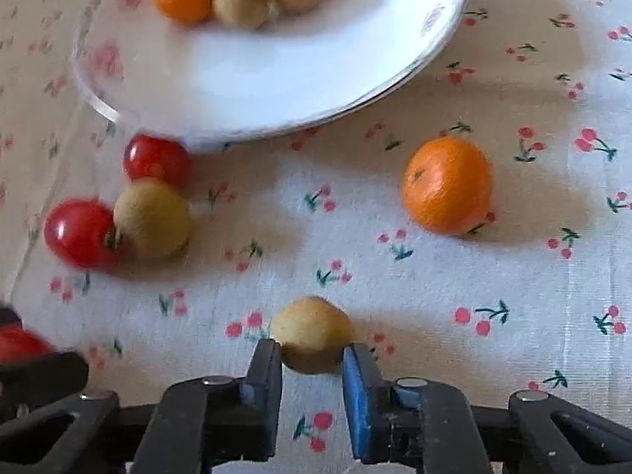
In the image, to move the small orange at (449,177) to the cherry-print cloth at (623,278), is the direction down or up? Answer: down
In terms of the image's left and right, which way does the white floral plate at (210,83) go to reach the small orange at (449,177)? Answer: right
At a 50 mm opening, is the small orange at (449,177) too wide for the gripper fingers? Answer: no
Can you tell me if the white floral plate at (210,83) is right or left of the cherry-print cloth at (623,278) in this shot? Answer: left
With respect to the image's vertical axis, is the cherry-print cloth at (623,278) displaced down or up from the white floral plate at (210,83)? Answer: down
